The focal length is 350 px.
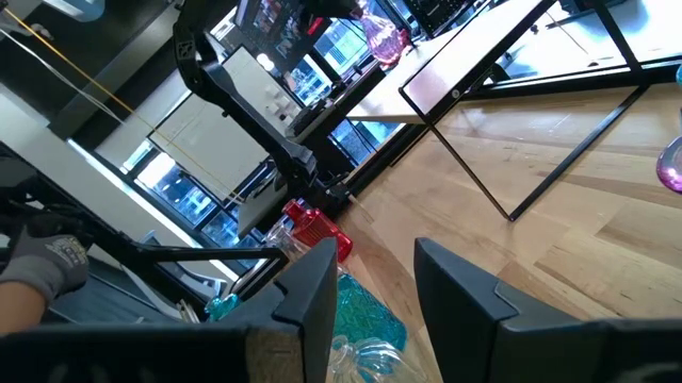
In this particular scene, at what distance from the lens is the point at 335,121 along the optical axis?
1.151 meters

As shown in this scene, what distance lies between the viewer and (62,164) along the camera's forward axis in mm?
3117

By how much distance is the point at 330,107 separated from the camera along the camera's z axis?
1.154m

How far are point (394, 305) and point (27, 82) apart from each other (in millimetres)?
4088

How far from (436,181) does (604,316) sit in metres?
0.337

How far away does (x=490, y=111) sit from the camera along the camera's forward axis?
597 mm

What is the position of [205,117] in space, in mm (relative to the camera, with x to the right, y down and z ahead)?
(-1346, -712, 3270)

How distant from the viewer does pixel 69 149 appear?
3128 mm

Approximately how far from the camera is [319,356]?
6.7cm

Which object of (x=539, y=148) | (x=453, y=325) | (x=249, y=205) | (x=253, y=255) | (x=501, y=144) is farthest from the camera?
(x=249, y=205)

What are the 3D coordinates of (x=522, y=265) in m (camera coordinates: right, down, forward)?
(0.156, 0.065, 0.308)

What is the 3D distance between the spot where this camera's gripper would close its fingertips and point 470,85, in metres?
0.263

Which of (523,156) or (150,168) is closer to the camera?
(523,156)

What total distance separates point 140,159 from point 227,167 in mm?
870

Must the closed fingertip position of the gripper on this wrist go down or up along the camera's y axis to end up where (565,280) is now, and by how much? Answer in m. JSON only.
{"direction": "down", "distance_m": 0.050}

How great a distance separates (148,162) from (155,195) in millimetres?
334

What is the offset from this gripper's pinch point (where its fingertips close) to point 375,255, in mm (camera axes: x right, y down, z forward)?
(31, 75, 404)

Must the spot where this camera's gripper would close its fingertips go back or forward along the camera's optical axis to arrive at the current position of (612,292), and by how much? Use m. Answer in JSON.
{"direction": "forward", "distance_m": 0.127}

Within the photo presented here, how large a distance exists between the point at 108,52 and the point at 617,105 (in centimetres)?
389.4

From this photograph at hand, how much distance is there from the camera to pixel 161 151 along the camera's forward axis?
337.1cm

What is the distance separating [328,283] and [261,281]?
2.465 feet

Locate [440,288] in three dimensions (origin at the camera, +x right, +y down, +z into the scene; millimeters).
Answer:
(23, 24, 85)

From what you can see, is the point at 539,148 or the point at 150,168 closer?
the point at 539,148

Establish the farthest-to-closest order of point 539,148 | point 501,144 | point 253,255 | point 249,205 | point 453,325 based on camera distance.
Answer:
point 249,205 → point 253,255 → point 501,144 → point 539,148 → point 453,325

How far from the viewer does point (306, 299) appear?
65 millimetres

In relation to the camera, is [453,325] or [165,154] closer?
[453,325]

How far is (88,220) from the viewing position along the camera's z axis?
68.4 cm
